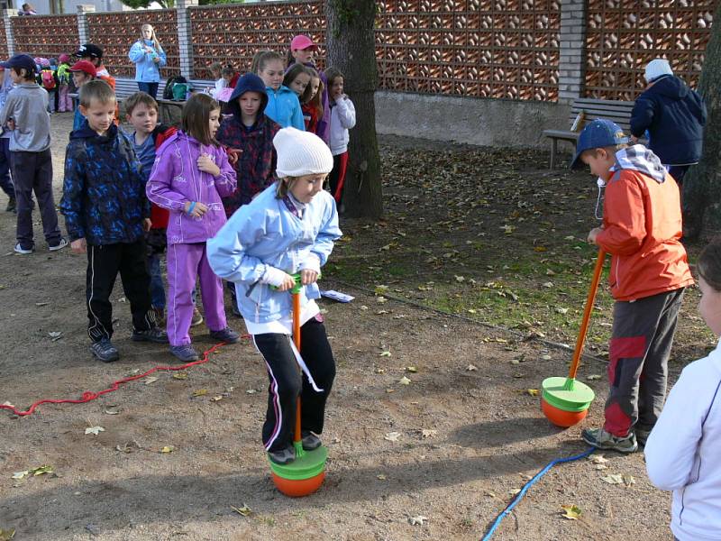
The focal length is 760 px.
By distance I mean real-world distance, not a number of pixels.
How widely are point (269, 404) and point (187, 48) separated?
1952 centimetres

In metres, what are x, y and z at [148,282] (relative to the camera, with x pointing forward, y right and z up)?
(5.63, -1.58, -0.09)

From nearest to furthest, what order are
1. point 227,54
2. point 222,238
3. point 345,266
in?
point 222,238 → point 345,266 → point 227,54

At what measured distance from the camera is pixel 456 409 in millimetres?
4605

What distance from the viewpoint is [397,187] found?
1119cm

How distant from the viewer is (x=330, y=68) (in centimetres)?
805

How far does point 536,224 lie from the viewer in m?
8.69

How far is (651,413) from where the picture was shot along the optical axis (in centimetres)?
407

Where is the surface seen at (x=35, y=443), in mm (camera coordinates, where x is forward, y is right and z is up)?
(4305, -1846, -980)

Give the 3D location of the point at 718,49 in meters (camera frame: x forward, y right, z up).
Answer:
(7.36, 3.48, 2.15)

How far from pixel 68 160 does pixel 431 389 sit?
2.84 m

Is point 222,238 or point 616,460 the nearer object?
point 222,238

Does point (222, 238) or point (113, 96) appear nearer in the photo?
point (222, 238)

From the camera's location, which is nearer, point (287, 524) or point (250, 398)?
point (287, 524)

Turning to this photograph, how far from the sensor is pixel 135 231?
207 inches

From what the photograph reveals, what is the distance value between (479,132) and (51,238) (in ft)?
29.1

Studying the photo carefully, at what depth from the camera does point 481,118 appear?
48.1 feet

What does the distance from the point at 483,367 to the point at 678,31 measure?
8.80 metres

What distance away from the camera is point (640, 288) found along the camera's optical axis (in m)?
3.76

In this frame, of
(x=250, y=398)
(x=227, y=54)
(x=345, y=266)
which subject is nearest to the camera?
(x=250, y=398)

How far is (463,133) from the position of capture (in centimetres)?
1505

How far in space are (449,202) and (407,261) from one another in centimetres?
264

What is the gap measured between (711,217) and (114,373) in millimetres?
5782
